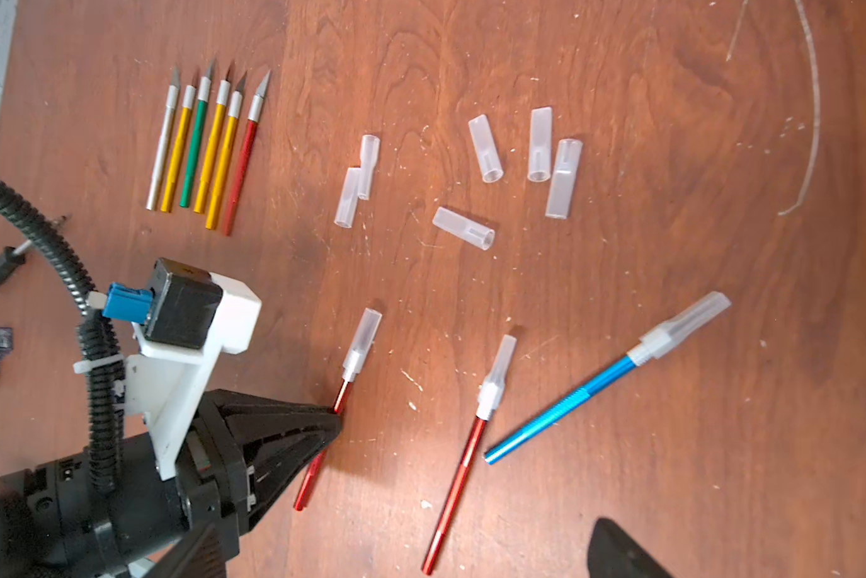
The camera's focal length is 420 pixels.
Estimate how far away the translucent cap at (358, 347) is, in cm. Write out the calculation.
Physical size ~ 4.9 cm
Opposite edges: (346, 380), (374, 310)
Size in the image = sqrt((374 - 346)**2 + (380 - 310)**2) = 75 px
Distance from the camera = focal length * physical size / size in the image = 420 * 4.9 / 75 = 27.4 cm
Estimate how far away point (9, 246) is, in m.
0.52
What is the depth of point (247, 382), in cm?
33.4
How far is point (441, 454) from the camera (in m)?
0.26
